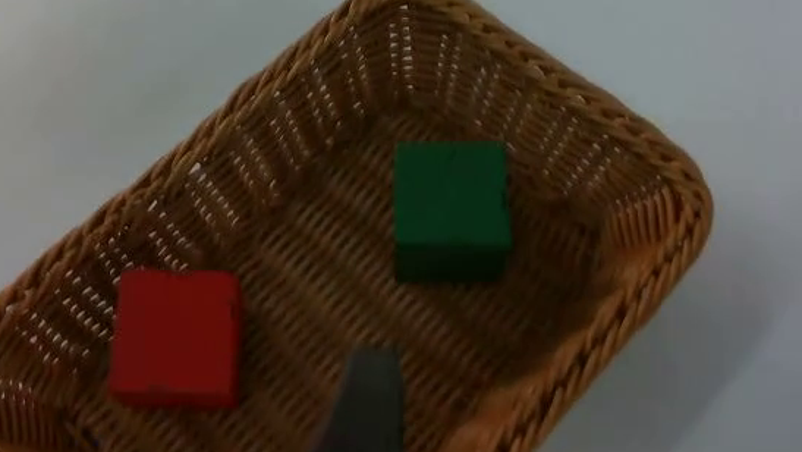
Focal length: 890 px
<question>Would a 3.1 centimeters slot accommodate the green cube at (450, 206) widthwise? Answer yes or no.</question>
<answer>No</answer>
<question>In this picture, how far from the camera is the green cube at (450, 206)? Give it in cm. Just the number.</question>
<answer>38.0</answer>
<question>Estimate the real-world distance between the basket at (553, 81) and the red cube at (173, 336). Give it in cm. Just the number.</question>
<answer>20.0</answer>
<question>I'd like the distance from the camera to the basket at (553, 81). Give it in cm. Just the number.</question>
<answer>40.4</answer>
